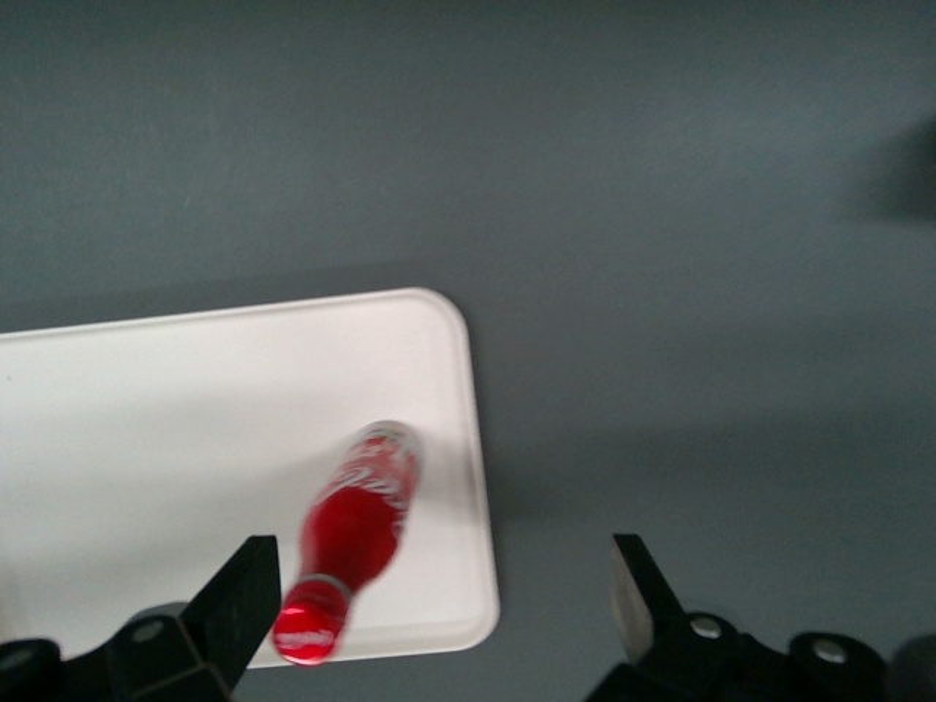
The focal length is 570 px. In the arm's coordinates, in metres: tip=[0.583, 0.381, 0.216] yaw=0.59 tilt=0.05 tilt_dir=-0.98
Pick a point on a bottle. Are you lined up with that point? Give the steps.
Bottle: pixel (353, 527)
Spot straight below the gripper: (461, 373)
Error right in the picture ≈ -0.048 m
Error up in the picture ≈ -0.044 m
Picture right, in the arm's axes = (cos(yaw), sin(yaw)) = (cos(0.59), sin(0.59)) = (0.831, 0.556)
Picture up, in the arm's axes = (-sin(yaw), cos(yaw)) = (-0.556, 0.831)
Move = error right × picture right + error up × picture up = -0.048 × (0.831, 0.556) + (-0.044) × (-0.556, 0.831) = (-0.015, -0.063) m
Goal = tip + move = (0.583, 0.381) + (-0.015, -0.063) = (0.568, 0.318) m
Distance to move = √((-0.015)² + (-0.063)²) = 0.065 m
Lined up (within 0.02 m)? 0.065 ≥ 0.02, so no
